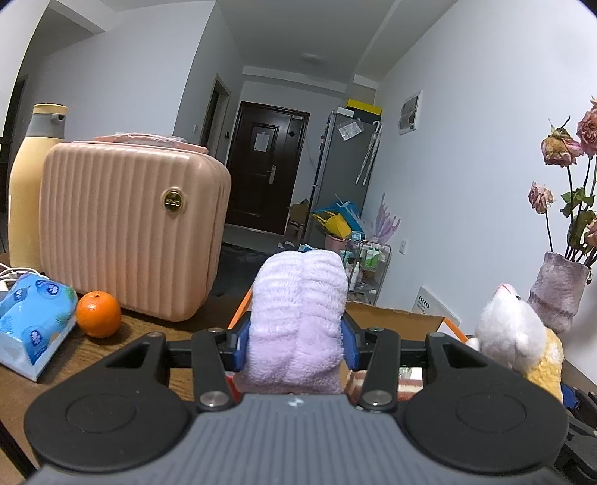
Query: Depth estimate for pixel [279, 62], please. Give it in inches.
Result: ~135.2 in.
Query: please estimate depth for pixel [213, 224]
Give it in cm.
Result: ~35.8 cm.
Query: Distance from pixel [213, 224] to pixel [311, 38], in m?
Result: ~3.263 m.
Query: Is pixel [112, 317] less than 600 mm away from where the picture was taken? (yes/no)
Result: Yes.
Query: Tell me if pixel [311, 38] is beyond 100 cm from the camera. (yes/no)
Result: Yes.
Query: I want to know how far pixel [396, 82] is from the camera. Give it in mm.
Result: ~2322 mm.
